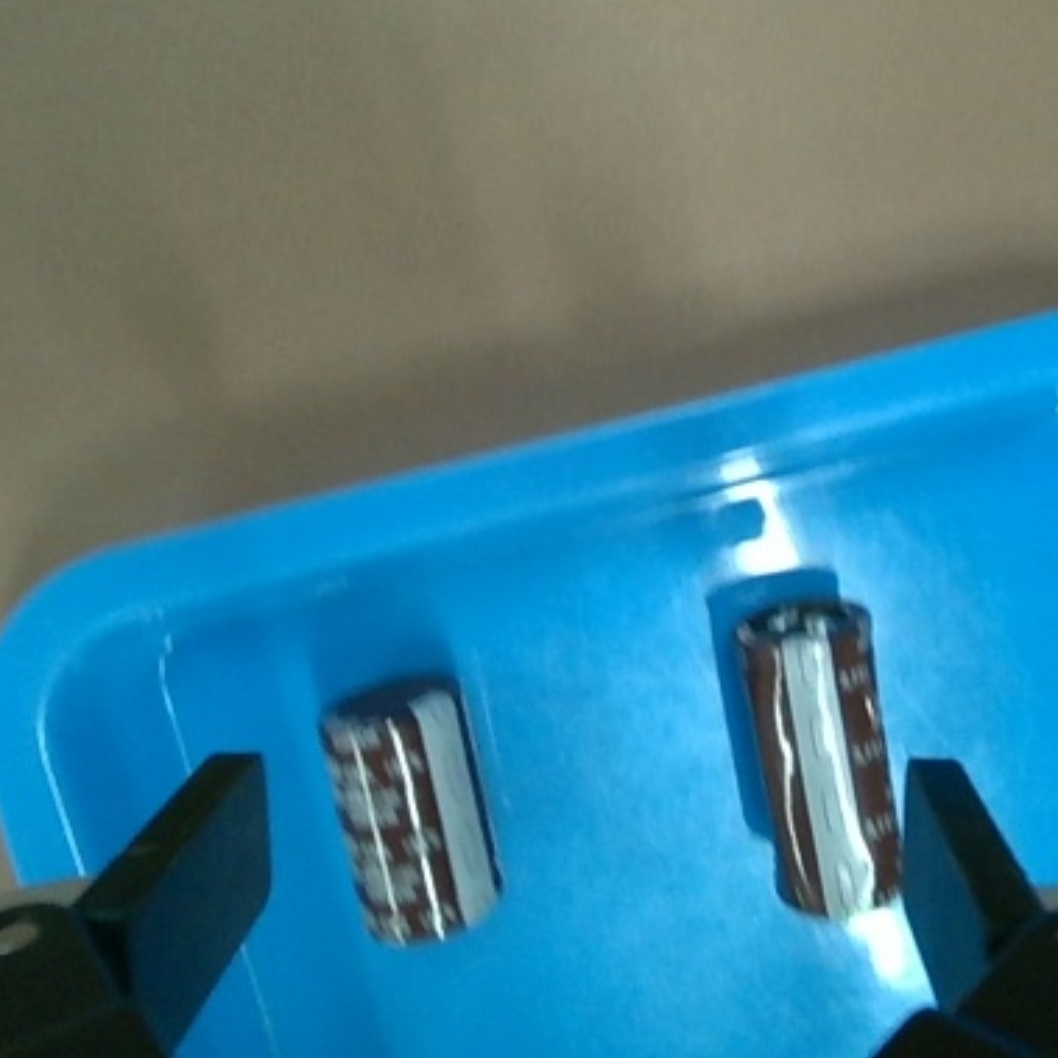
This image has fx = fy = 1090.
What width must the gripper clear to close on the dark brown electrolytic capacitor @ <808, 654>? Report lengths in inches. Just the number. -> 1.0
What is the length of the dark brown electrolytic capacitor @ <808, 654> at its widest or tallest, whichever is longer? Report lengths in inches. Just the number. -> 2.5
